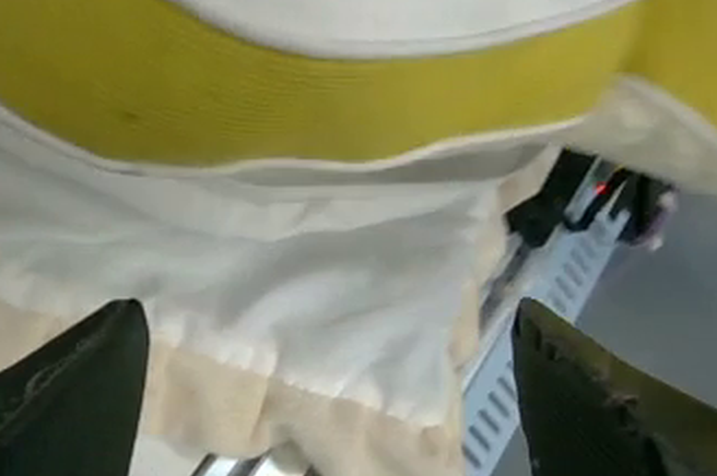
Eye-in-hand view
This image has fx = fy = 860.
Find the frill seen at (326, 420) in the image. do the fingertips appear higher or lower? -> In the image, the fingertips appear higher than the frill seen at (326, 420).
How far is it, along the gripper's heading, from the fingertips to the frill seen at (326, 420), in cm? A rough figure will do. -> 9 cm in the pointing direction.
